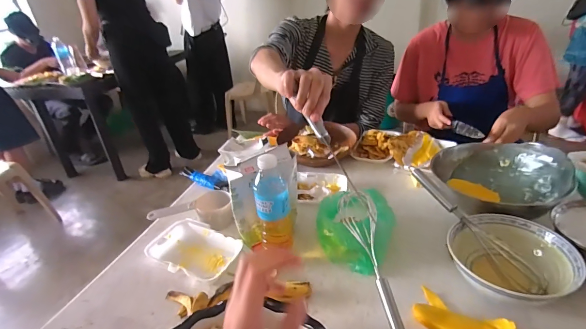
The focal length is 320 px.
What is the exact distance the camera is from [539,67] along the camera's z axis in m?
1.008

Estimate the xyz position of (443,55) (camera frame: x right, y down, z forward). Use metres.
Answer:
(0.515, -0.374, 1.110)

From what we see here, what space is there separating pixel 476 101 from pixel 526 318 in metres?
0.829

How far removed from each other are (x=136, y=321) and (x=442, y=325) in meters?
0.466

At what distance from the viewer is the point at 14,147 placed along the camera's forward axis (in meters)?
2.210

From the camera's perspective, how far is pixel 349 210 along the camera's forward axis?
1.951ft

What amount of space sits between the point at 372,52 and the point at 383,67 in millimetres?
63

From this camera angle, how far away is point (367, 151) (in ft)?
3.040

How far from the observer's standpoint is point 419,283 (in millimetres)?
538

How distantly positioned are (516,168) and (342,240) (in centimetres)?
43.3

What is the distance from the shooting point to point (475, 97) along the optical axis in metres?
1.097

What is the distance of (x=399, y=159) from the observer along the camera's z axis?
2.859 ft

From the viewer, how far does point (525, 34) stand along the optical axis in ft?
3.299

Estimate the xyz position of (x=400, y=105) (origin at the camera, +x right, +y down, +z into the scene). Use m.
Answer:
(0.411, -0.227, 1.242)

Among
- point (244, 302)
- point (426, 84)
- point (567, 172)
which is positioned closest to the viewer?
point (244, 302)

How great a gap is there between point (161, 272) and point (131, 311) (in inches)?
3.08

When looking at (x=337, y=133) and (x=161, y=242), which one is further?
(x=337, y=133)

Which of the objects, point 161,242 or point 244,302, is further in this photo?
point 161,242

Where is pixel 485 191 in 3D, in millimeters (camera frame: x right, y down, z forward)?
(397, 57, 669)

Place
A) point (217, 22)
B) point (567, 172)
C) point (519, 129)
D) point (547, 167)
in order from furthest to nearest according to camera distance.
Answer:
1. point (217, 22)
2. point (519, 129)
3. point (547, 167)
4. point (567, 172)

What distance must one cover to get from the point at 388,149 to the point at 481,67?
0.468m

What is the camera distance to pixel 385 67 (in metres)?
1.109

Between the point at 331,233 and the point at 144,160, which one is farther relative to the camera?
the point at 144,160
